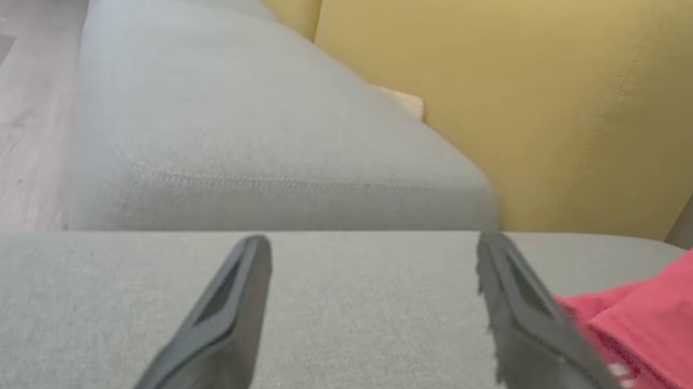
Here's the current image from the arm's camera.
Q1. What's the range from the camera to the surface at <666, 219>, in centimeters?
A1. 84.4 centimeters

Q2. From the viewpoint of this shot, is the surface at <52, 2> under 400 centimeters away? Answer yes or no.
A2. yes

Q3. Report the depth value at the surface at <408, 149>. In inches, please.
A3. 30.0 inches

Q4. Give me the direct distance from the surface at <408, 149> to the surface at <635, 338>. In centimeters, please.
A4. 50.3 centimeters

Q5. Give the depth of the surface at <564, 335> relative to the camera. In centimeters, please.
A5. 7.6 centimeters

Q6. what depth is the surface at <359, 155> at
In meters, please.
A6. 0.699 meters

